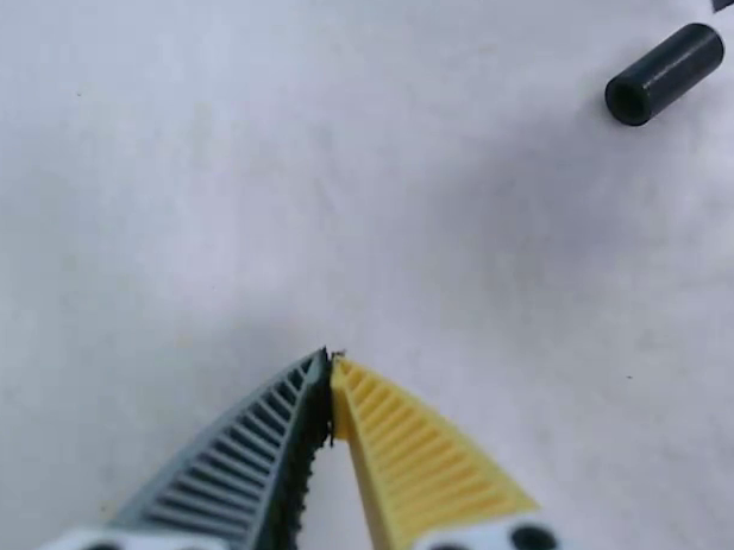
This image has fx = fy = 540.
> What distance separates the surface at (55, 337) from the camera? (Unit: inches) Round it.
Close to 6 in.
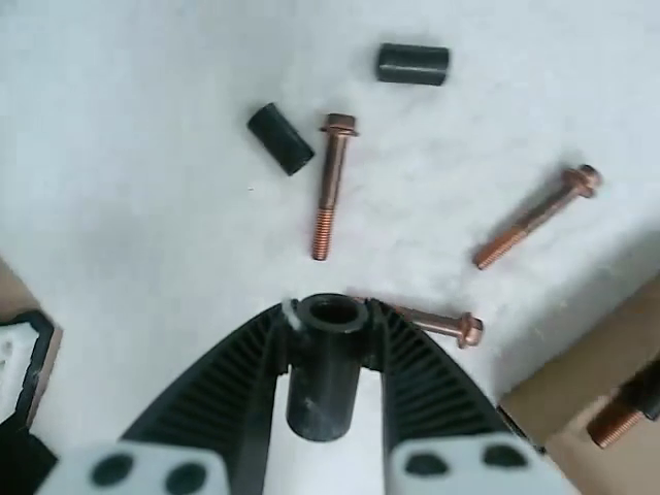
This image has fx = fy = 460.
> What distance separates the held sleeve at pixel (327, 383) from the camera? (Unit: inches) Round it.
Close to 5 in.
